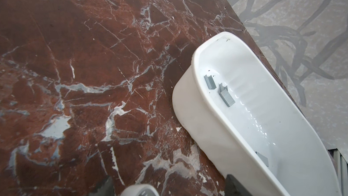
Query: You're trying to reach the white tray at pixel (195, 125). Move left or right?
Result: right
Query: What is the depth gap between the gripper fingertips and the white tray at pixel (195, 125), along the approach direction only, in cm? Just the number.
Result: 6.8
